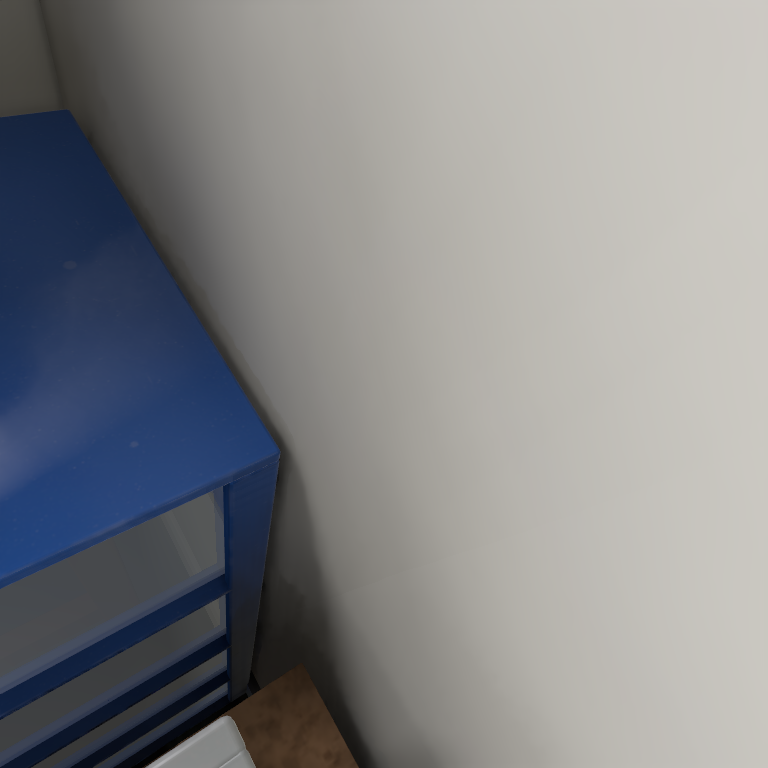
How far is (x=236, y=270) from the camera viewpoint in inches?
13.43

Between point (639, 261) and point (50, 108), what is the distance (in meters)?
0.64

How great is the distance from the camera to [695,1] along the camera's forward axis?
0.333 ft

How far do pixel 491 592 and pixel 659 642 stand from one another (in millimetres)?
76

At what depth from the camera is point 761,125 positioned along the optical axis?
10.0 cm

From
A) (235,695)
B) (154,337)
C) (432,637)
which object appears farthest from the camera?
(235,695)

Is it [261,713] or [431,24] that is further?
[261,713]

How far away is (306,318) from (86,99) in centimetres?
36.6

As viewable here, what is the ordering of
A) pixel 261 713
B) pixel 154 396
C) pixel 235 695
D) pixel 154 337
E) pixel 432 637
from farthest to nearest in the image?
pixel 235 695 > pixel 261 713 > pixel 154 337 > pixel 154 396 > pixel 432 637

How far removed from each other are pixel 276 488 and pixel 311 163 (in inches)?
10.80

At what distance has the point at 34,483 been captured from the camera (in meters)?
0.32

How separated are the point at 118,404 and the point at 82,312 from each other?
80 millimetres

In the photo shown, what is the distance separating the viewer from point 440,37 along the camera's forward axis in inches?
5.96

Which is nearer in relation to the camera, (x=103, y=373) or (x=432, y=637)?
(x=432, y=637)

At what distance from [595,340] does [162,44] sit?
0.29m

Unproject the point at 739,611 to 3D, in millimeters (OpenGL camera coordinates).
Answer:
(85, -54, -139)

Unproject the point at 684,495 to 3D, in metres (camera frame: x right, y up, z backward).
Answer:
(0.072, -0.027, -0.140)

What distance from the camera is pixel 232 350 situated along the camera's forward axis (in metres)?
0.41

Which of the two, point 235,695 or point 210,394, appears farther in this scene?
point 235,695

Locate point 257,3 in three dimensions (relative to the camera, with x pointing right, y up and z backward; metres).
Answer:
(-0.047, 0.142, -0.218)

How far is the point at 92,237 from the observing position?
0.43 meters

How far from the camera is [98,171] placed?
474 mm

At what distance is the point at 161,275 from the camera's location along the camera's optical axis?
16.65 inches
